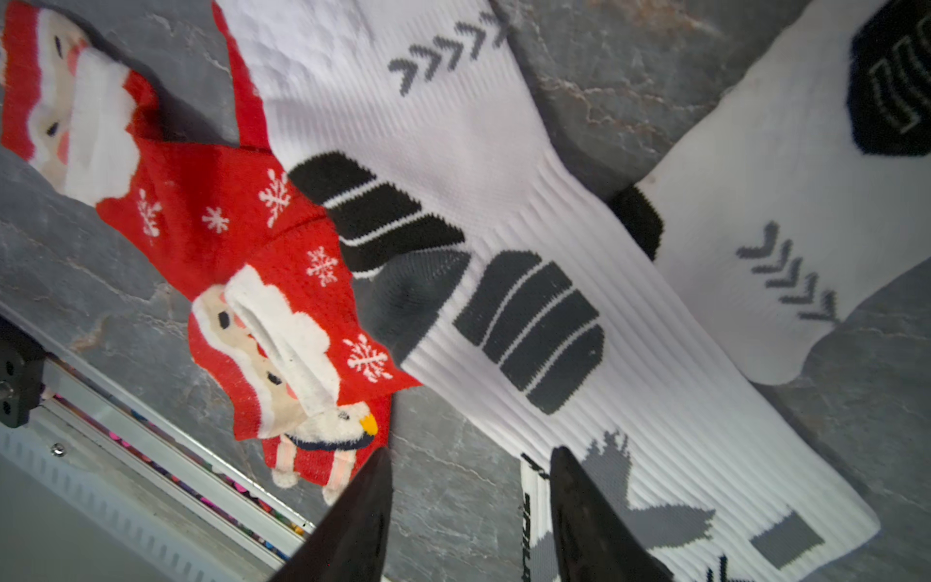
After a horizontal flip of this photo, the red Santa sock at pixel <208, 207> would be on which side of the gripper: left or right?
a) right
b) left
a) right
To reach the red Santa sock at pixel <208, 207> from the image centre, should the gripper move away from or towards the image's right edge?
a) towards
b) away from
b) away from
